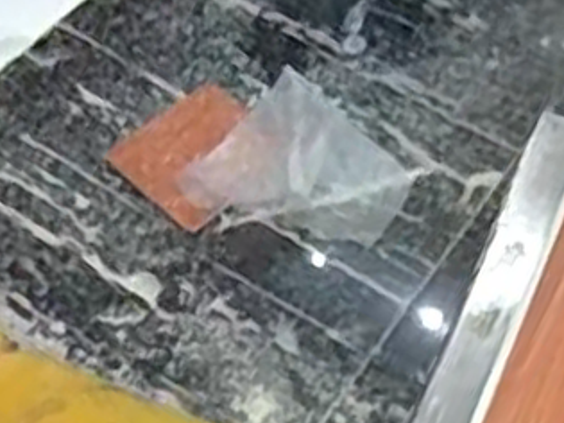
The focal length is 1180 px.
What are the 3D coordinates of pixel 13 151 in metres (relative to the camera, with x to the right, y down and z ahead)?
(-0.214, -0.048, 0.941)

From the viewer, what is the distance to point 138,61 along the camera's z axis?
1.006 m

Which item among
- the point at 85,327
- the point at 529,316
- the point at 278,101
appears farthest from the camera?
the point at 278,101

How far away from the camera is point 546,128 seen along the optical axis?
58.2cm

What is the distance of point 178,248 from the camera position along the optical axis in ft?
2.909

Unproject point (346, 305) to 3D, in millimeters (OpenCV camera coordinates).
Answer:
(47, 68, 855)

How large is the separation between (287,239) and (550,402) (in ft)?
1.403

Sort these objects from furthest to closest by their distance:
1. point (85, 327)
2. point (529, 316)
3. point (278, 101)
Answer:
point (278, 101) > point (85, 327) > point (529, 316)

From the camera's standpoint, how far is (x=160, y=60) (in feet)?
3.311

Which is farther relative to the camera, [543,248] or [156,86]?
[156,86]

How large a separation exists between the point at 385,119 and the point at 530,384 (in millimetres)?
503

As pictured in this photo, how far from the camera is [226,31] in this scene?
1.034 metres

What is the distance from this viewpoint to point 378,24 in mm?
1041

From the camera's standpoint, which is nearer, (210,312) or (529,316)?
(529,316)

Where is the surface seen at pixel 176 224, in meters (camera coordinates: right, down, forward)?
(-0.081, 0.010, 0.900)

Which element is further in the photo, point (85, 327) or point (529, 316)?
point (85, 327)

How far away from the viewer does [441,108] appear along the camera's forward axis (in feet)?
3.204

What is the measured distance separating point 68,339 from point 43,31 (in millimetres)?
322

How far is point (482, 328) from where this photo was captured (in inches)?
19.95

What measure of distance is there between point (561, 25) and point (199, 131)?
33.9 centimetres

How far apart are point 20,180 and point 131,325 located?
0.533 ft

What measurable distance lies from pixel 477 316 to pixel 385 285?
35.1 centimetres

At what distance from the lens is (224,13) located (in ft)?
3.447
